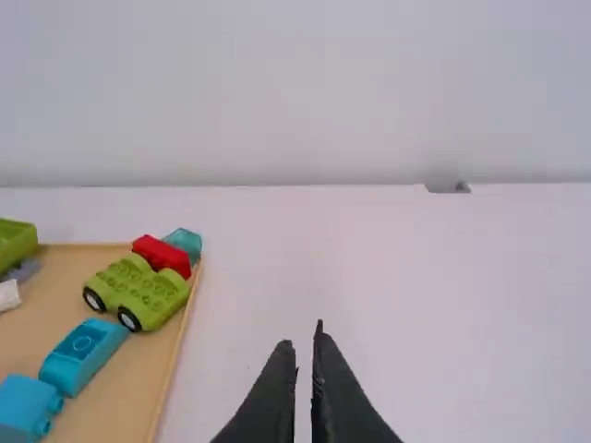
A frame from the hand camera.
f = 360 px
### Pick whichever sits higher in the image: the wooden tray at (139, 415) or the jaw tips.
In the image, the jaw tips appear higher than the wooden tray at (139, 415).

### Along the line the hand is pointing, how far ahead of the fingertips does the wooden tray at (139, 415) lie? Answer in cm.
Roughly 10.3 cm ahead of the tips.

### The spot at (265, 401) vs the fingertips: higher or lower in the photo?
In the photo, the spot at (265, 401) appears lower than the fingertips.

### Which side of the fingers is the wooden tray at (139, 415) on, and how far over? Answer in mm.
Best guess: 120 mm left.

